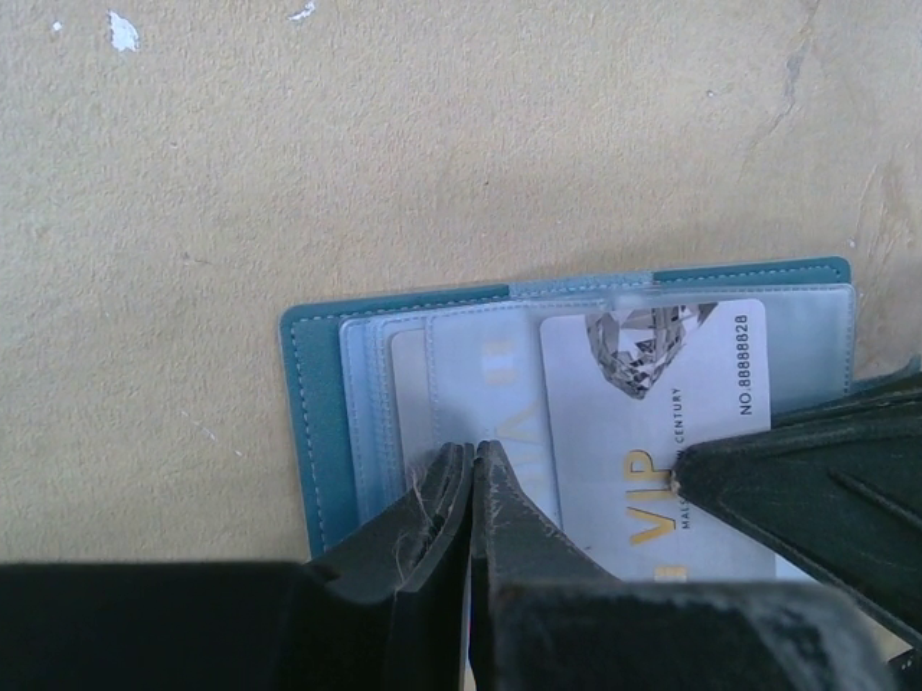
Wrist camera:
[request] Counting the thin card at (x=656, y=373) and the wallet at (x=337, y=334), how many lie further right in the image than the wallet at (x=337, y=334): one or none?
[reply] One
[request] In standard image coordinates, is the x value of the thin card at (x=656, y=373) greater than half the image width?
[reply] Yes
